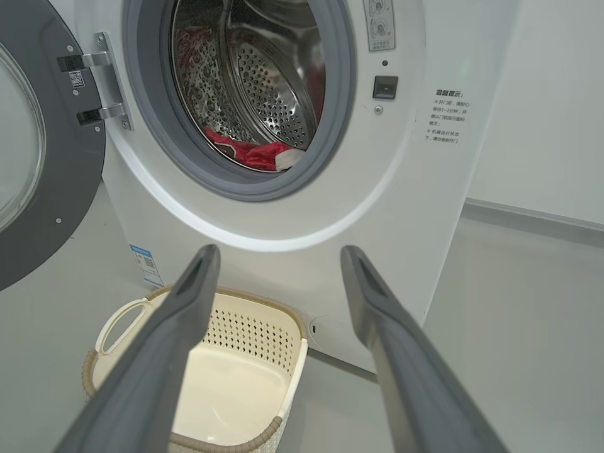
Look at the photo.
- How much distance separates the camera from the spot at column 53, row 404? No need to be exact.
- ~45 centimetres
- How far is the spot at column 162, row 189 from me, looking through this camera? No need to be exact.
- ~51 centimetres
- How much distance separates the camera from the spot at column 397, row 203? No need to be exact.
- ~35 centimetres
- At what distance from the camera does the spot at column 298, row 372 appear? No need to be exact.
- ~37 centimetres
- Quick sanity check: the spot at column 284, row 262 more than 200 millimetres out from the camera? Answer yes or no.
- yes
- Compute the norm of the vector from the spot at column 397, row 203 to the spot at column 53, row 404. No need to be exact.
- ~63 centimetres
